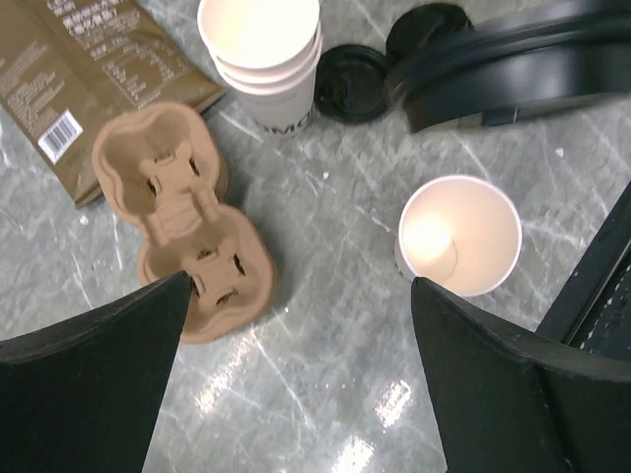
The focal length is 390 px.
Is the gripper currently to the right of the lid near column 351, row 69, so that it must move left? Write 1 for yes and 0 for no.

0

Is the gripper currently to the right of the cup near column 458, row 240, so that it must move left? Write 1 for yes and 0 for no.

0

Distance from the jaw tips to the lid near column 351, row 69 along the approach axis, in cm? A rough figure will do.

Roughly 32 cm

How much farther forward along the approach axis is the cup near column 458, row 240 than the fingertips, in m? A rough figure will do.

Roughly 0.15 m

